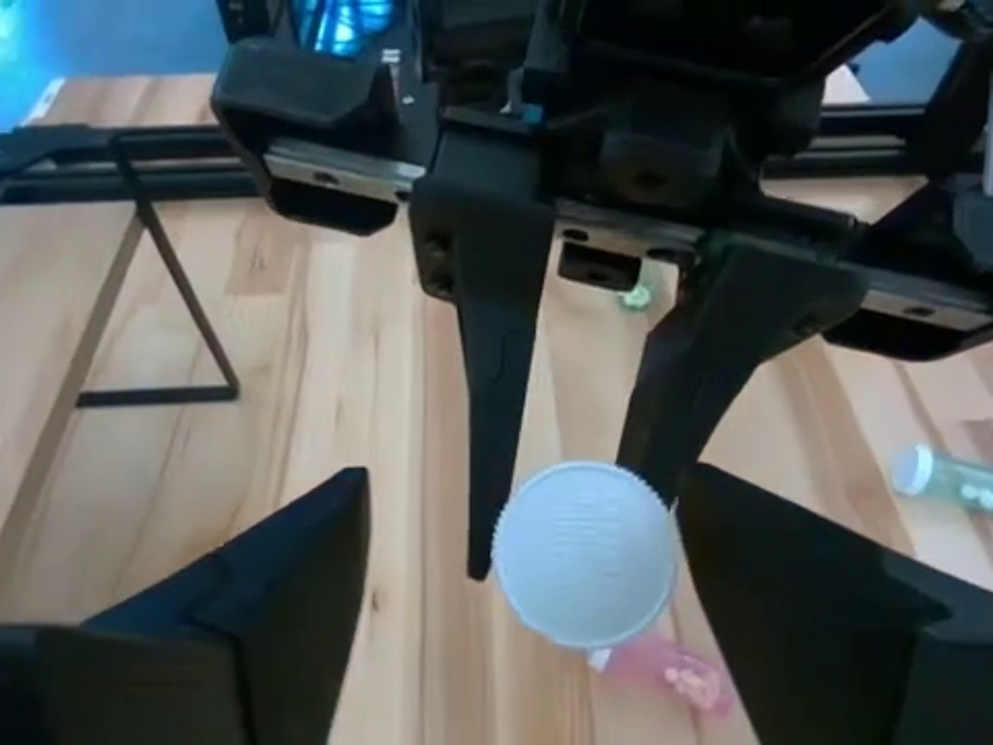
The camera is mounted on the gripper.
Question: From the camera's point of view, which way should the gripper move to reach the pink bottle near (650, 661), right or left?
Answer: Right.

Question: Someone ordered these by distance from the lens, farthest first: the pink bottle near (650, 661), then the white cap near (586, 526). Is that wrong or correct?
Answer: Correct.

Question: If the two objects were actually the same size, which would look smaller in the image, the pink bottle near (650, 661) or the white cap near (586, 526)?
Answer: The pink bottle.

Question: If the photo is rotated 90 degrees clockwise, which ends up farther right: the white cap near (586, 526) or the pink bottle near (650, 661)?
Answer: The white cap.

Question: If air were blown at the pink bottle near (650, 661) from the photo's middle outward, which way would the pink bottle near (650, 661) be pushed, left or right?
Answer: Right.

